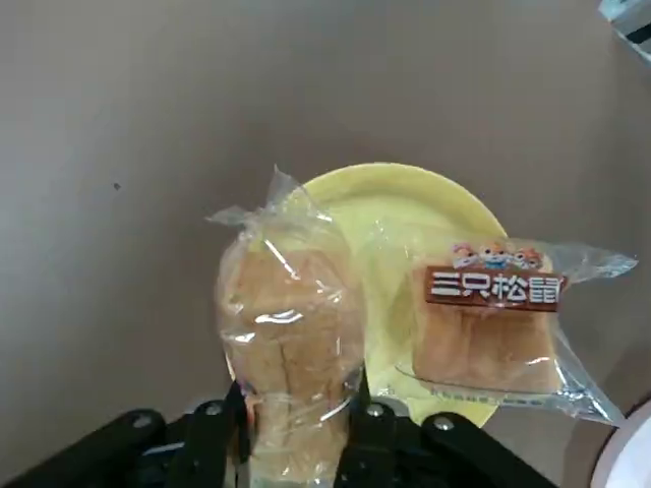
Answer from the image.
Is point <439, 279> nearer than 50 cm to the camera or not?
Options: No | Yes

Yes

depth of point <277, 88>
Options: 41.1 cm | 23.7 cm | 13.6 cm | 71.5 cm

23.7 cm

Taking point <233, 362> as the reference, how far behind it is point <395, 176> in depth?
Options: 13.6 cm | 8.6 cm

8.6 cm

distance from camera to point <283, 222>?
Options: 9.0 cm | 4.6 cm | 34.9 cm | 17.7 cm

17.7 cm

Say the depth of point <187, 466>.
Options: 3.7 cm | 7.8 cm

7.8 cm

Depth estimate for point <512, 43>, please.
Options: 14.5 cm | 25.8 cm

25.8 cm

